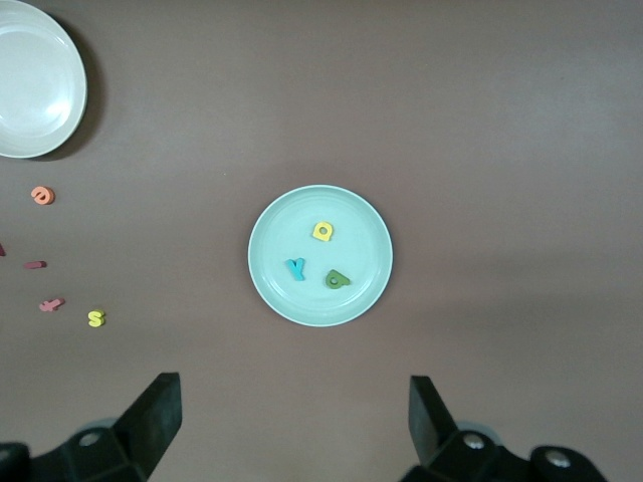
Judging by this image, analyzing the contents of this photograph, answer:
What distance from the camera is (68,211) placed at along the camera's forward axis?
564mm

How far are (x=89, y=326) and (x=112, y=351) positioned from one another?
0.167 ft

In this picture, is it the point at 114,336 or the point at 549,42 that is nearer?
the point at 549,42

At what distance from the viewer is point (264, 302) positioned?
57.6 cm

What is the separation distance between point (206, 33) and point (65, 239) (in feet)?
1.18

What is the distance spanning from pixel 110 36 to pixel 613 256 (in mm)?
765

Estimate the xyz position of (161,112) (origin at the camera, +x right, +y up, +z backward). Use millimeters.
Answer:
(-227, 181, -538)

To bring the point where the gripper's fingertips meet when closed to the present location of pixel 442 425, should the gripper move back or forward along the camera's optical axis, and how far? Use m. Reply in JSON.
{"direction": "back", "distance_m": 0.050}

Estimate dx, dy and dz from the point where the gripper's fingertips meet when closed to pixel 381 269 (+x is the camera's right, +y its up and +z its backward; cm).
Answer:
(9.1, 2.2, -38.2)

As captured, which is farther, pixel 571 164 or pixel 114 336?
pixel 114 336

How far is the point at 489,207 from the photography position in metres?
0.54

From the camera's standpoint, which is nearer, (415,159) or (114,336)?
(415,159)

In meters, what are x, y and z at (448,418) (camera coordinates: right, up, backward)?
(0.038, -0.053, -0.117)

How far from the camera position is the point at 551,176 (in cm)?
53.3

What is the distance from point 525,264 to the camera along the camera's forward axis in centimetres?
55.3

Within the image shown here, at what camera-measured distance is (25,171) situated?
557 mm

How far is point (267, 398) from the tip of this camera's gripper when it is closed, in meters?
0.48

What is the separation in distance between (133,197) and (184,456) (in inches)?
16.49

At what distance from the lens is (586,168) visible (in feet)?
1.74

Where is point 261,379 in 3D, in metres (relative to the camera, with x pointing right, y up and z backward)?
(-0.096, -0.210, -0.596)

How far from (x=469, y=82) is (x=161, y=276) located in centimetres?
51.4

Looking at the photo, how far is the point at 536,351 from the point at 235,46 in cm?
61.1

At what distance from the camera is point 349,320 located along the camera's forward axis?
575 mm

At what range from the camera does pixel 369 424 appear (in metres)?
0.60

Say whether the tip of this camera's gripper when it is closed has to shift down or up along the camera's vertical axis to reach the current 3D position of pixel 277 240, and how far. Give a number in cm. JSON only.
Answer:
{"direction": "up", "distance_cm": 6.3}
